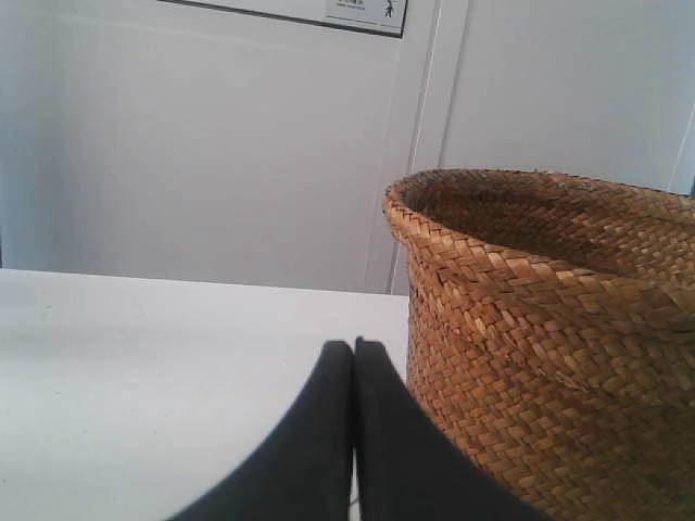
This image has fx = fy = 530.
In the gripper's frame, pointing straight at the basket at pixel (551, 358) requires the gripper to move down.
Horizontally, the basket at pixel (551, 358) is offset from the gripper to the right.
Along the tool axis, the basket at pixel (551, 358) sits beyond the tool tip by 10.8 centimetres.
